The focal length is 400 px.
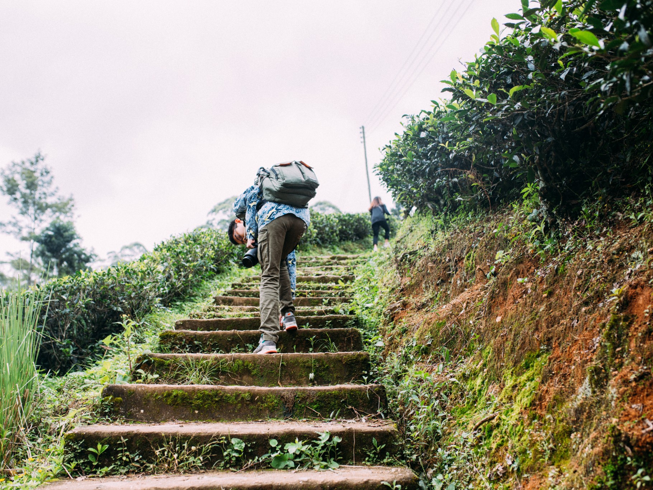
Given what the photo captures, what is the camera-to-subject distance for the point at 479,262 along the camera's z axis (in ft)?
10.2

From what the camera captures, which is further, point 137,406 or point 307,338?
point 307,338

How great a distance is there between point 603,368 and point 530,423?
42 centimetres

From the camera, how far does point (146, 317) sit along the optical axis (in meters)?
4.35

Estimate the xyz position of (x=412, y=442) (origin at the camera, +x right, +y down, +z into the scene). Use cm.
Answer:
(50, 115, 236)

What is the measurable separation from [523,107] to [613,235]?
0.84 m

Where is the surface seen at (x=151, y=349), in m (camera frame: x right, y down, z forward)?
(-1.52, 0.91, 3.44)

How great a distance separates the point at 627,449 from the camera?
1325mm

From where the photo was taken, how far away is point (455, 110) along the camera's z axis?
293cm

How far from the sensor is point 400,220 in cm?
1579

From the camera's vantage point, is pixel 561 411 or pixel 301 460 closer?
pixel 561 411

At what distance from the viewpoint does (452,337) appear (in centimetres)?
273

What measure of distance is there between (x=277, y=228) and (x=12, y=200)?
2052 centimetres

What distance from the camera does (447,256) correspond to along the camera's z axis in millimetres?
3631

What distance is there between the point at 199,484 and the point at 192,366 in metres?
1.14

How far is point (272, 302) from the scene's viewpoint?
3.21 metres

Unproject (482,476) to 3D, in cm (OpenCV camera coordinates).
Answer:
(71, 106, 186)

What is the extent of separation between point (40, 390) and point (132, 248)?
21.6 metres

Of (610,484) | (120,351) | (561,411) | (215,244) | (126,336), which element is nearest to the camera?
(610,484)

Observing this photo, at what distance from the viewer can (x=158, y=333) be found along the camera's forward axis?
3959 millimetres

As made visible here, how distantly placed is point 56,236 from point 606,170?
16807mm

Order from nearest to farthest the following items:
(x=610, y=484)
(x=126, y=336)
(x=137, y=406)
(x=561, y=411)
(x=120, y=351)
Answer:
(x=610, y=484)
(x=561, y=411)
(x=137, y=406)
(x=126, y=336)
(x=120, y=351)
